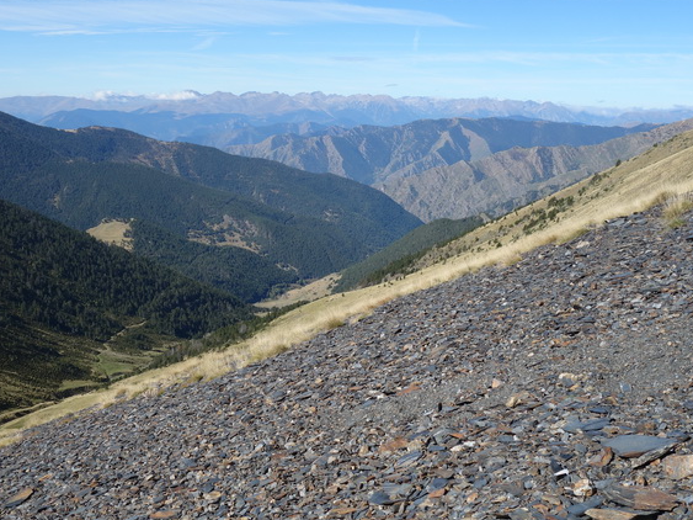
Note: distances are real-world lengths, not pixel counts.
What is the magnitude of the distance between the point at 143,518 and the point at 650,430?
28.5ft

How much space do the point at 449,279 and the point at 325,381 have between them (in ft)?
32.2

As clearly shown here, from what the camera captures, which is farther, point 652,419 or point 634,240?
point 634,240

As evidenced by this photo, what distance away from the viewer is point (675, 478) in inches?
273

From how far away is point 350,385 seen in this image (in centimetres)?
1423

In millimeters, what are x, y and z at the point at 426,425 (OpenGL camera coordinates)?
(1480, -3148, -10581)

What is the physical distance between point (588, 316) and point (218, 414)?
9.96 m

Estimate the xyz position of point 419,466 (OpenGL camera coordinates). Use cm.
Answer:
(115, -337, -907)

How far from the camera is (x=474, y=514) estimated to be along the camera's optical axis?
721cm

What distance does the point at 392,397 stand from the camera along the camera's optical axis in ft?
41.3

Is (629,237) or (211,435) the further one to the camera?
(629,237)

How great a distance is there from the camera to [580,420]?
8862mm

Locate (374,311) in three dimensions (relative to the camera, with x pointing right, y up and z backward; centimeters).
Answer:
(106, -206, -2216)

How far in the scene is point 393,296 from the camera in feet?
78.3

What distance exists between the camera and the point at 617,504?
21.9 feet

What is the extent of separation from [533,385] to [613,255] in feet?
27.2

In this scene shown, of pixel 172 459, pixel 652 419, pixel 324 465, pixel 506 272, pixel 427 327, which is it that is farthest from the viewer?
pixel 506 272

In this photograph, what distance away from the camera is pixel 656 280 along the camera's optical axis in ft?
47.2

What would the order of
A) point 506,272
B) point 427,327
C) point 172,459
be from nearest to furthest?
point 172,459 < point 427,327 < point 506,272

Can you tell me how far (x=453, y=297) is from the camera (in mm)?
19543

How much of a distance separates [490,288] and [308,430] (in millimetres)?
9203

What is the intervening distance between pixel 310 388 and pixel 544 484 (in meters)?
8.36

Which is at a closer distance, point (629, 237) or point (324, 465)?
point (324, 465)
